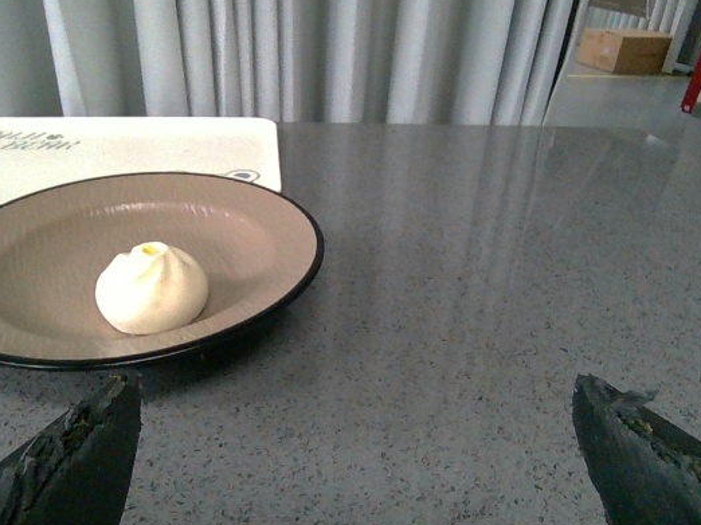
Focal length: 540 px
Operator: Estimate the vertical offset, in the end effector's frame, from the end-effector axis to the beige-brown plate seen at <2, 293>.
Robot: 3.4 inches down
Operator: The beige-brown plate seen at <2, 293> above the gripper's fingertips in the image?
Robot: yes
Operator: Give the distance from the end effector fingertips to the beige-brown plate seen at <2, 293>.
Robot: roughly 10.0 inches
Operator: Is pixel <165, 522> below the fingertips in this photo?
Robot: yes
